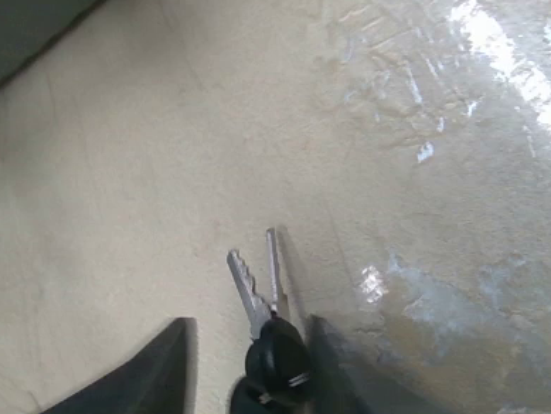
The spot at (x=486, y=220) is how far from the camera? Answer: About 145 mm.
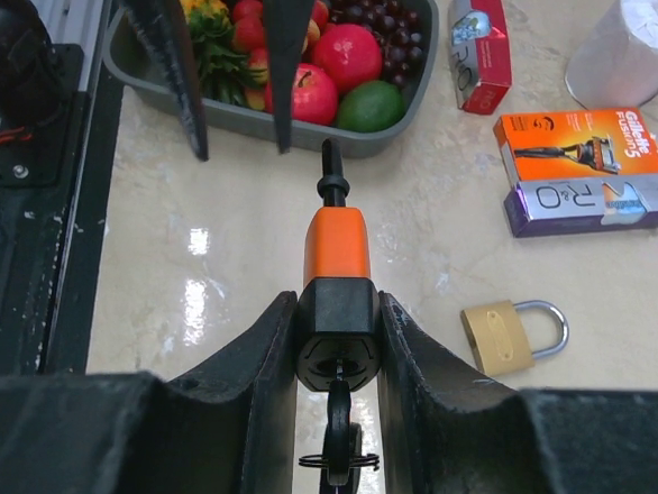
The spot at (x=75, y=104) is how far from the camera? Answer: About 518 mm.
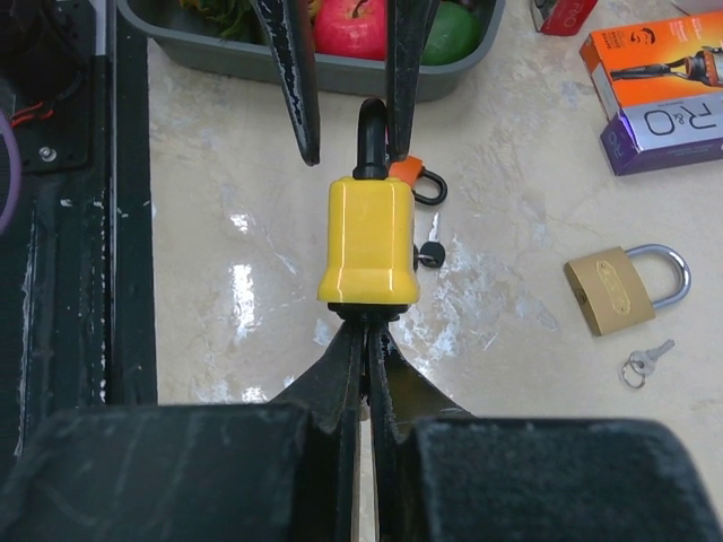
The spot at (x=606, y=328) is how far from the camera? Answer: About 359 mm.
